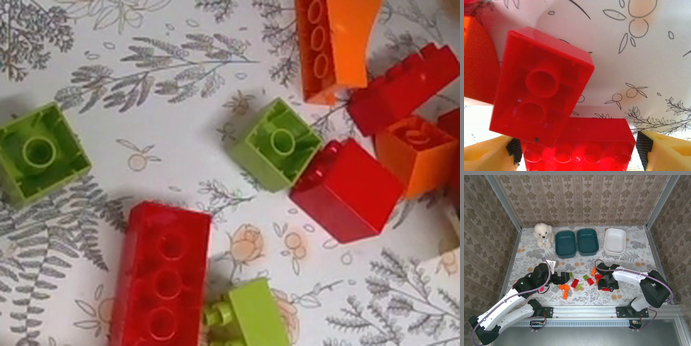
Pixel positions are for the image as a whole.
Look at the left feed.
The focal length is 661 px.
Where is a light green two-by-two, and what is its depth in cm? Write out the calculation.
Position in the image: (36, 155)
Edges: (16, 118), (54, 189)
Span in the image = sqrt((54 - 16)^2 + (189 - 118)^2) = 81 px
True span: about 3.2 cm
Distance from the camera = focal length * true span / span in the image = 661 * 3.2 / 81 = 26.1 cm
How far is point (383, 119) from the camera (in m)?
0.350
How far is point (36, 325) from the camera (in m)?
0.265
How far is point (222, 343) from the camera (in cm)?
28.0
